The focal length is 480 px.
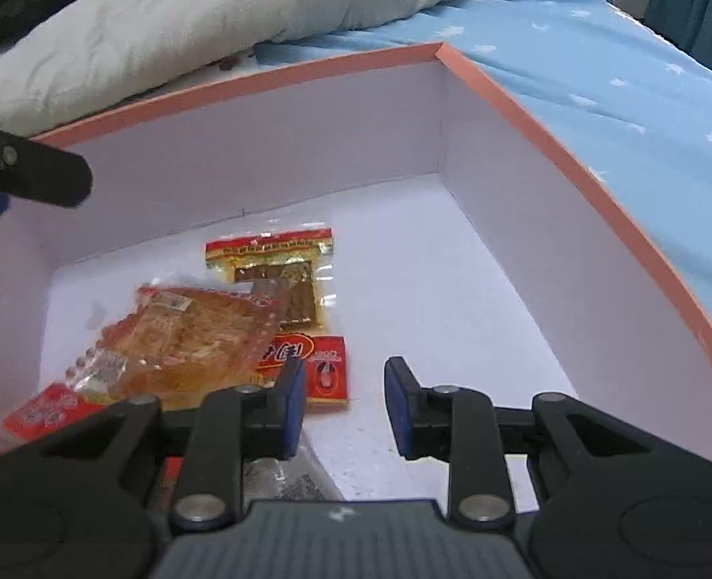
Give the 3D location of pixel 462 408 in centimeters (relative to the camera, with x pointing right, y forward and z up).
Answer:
(2.1, 9.1, -2.3)

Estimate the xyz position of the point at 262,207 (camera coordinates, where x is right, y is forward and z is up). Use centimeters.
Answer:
(-7.2, 36.1, 6.3)

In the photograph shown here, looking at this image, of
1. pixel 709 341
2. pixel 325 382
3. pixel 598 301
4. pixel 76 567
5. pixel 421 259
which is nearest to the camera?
pixel 76 567

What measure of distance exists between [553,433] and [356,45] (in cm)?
53.9

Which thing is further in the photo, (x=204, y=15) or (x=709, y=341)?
(x=204, y=15)

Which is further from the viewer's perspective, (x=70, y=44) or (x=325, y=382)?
(x=70, y=44)

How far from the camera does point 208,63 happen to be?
49.5 cm

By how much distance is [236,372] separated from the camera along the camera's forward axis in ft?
0.806

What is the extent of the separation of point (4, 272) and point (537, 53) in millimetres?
593

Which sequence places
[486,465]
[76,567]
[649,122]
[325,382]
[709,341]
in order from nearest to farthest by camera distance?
[76,567] < [486,465] < [709,341] < [325,382] < [649,122]

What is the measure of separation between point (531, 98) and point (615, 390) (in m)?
0.337

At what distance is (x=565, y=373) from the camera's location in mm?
267

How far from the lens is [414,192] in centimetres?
36.9

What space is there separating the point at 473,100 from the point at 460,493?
270mm

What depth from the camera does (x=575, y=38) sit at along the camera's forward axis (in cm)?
54.5

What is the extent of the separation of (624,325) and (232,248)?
0.258m

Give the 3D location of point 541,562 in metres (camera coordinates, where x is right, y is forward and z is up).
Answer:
(0.022, 0.047, -0.032)

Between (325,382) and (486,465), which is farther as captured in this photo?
(325,382)

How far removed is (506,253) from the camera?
306 millimetres

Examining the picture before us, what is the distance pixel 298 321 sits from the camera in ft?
0.958

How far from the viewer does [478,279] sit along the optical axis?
0.317 m

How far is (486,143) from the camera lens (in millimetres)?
287

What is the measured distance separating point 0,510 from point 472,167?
32.0 cm
